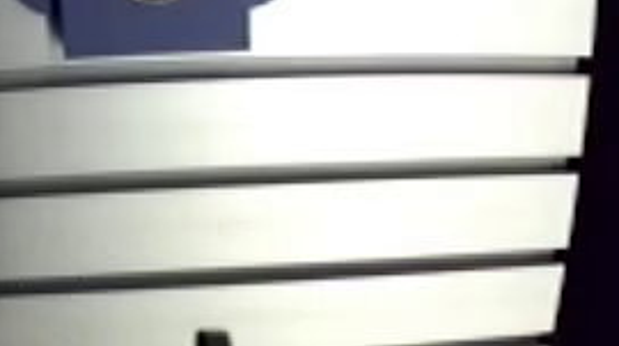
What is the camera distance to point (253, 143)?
391 millimetres

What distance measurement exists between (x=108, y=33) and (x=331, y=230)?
143mm

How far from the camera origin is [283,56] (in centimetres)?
38.4

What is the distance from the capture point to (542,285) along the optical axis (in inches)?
17.69

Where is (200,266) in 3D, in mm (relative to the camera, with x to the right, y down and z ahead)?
(-51, 44, 407)

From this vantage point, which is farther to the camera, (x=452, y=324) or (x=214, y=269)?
(x=452, y=324)

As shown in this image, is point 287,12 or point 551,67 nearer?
point 287,12

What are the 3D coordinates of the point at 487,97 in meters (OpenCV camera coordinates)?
(0.084, -0.036, 0.407)

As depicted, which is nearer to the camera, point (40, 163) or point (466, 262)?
point (40, 163)

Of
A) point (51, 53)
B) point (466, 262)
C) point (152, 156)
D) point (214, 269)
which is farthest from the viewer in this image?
point (466, 262)

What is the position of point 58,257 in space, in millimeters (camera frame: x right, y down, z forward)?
(-115, 39, 390)

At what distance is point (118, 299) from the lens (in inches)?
15.90

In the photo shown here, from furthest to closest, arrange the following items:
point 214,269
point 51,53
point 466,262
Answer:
point 466,262 > point 214,269 > point 51,53

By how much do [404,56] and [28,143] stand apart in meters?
0.172

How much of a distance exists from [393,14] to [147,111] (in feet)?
0.380

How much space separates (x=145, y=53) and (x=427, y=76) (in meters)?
0.131

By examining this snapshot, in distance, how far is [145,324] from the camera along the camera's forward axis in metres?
0.411

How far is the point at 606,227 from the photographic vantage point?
158.9 cm

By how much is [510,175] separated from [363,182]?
2.97 inches

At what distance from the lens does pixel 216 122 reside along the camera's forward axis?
1.261 ft

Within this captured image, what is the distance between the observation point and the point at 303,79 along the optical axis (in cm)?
38.6

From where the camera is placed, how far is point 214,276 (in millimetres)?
416

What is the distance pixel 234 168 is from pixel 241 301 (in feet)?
0.216
